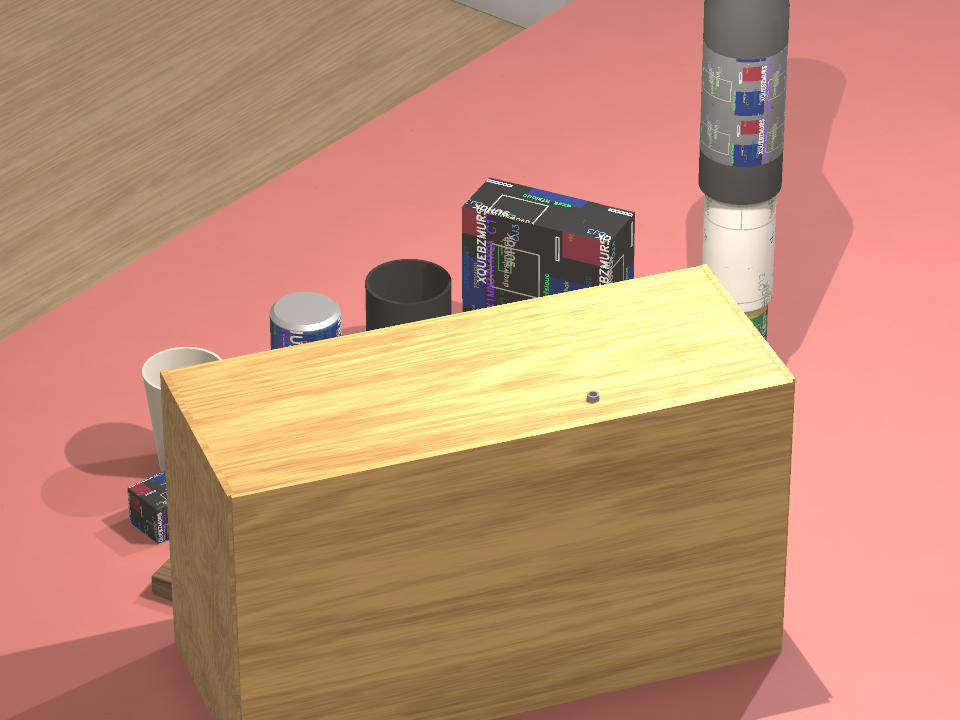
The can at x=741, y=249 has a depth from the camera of 12.0 feet.
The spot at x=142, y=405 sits 12.4 feet from the camera.
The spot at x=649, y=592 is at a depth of 11.1 feet.
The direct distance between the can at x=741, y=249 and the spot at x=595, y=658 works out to 1.5 feet.
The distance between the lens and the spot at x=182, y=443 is 10.8 feet.
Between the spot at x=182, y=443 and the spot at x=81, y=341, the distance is 2.0 feet.
